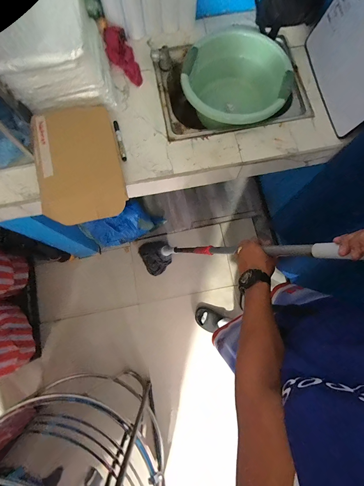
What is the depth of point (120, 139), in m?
0.74
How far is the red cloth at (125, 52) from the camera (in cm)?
78.8
